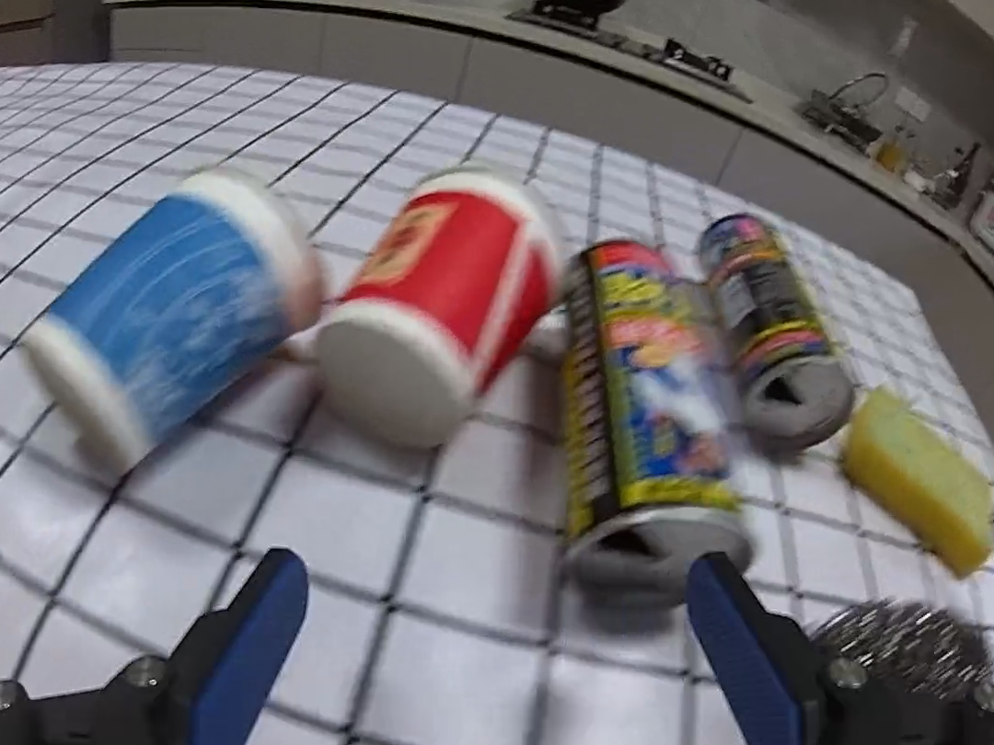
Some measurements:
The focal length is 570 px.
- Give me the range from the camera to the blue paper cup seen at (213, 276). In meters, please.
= 0.150
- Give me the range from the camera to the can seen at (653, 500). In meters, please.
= 0.135
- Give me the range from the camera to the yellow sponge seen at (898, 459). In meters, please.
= 0.217
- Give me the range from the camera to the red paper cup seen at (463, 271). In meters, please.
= 0.170
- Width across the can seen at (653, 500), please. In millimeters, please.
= 49
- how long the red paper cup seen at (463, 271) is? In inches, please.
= 4.0
